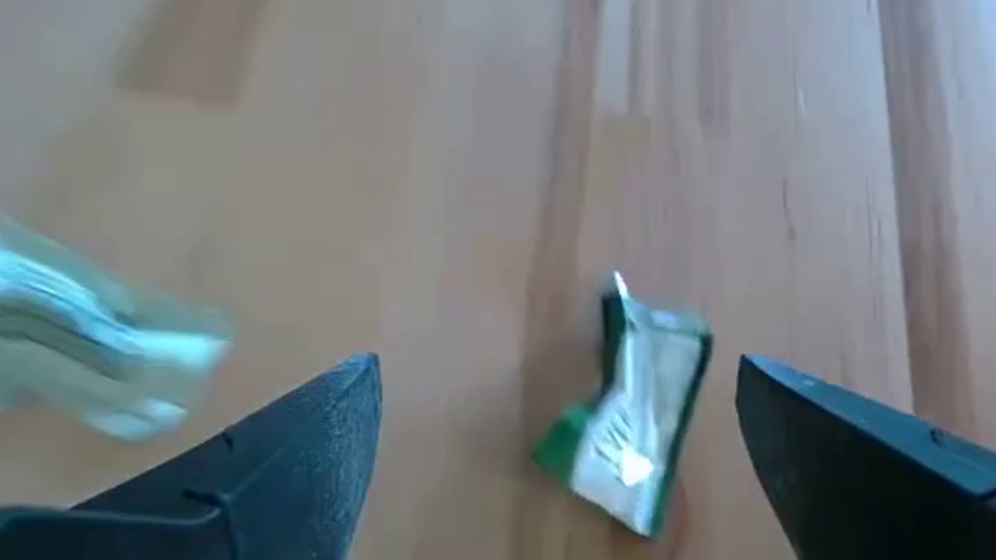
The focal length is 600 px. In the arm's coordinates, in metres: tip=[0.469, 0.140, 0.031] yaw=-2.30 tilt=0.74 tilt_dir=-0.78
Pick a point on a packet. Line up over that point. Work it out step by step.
Packet: at (637, 423)
Spot straight below the gripper: (548, 407)
Offset right in the image ≈ 0.020 m
Offset up in the image ≈ -0.004 m
Image right, in the arm's axes = (cos(yaw), sin(yaw)) = (cos(-2.30), sin(-2.30)) = (-0.666, -0.746)
Image up, in the arm's axes = (-sin(yaw), cos(yaw)) = (0.746, -0.666)
Move = offset right × image right + offset up × image up = 0.020 × (-0.666, -0.746) + (-0.004) × (0.746, -0.666) = (-0.016, -0.012) m
Target = tip + move = (0.469, 0.140) + (-0.016, -0.012) = (0.453, 0.128) m
Length of the move = √((-0.016)² + (-0.012)²) = 0.02000 m
Lined up to begin with (within 0.02 m)? 0.02000 ≥ 0.02, so no
